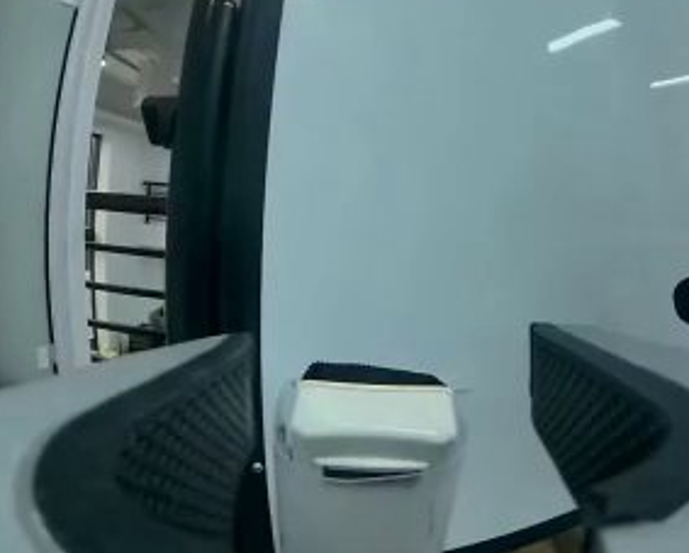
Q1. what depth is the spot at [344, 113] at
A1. 0.152 m

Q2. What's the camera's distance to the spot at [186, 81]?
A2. 0.131 m

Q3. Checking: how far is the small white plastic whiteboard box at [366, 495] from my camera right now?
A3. 0.119 m

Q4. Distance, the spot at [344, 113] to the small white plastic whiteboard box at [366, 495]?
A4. 0.148 m

